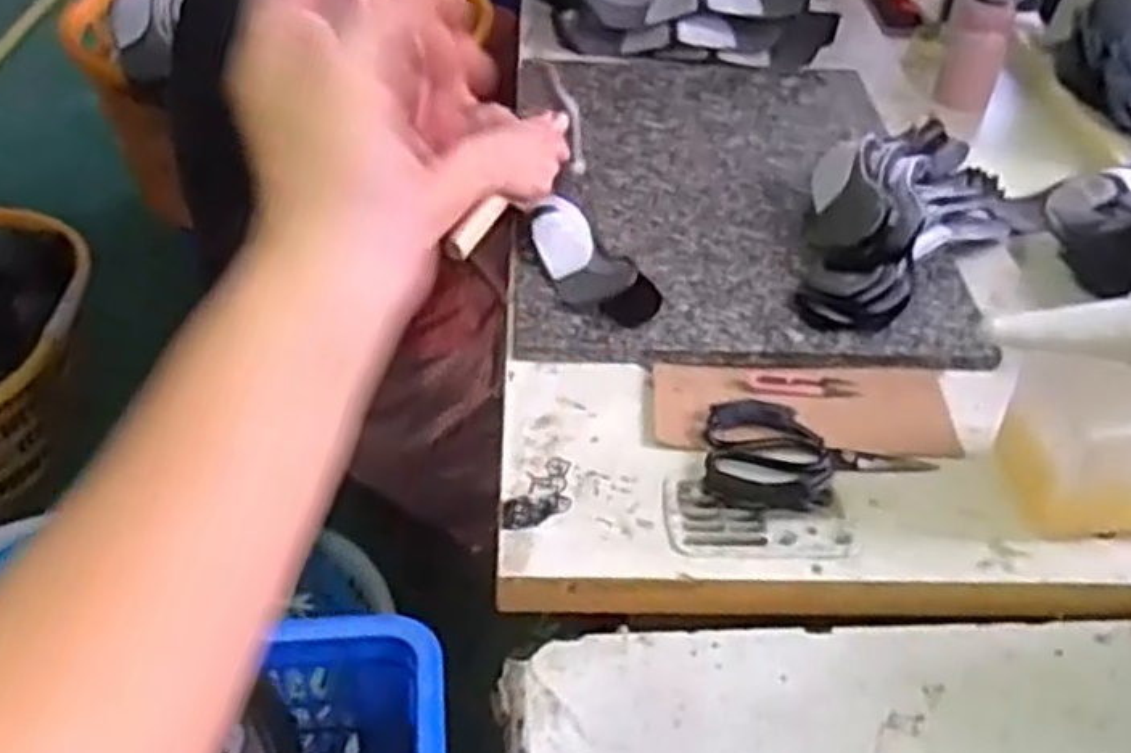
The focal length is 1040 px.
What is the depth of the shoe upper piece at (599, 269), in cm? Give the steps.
Opposite edges: (530, 213), (639, 326)
True span: about 15.3 cm
Span in the image = sqrt((639 - 530)^2 + (326 - 213)^2) = 157 px
Distance = focal length * true span / span in the image = 1040 * 15.3 / 157 = 101.4 cm
